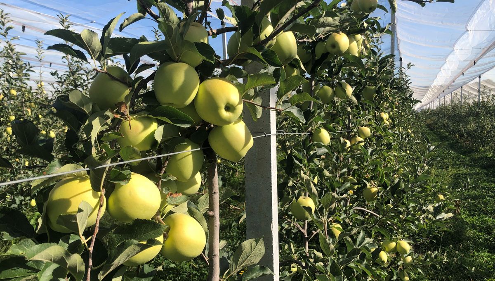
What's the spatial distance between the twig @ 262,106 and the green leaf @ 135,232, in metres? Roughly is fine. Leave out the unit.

0.32

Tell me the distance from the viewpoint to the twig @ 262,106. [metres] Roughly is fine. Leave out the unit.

0.71

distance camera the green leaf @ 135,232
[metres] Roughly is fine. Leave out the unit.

0.51

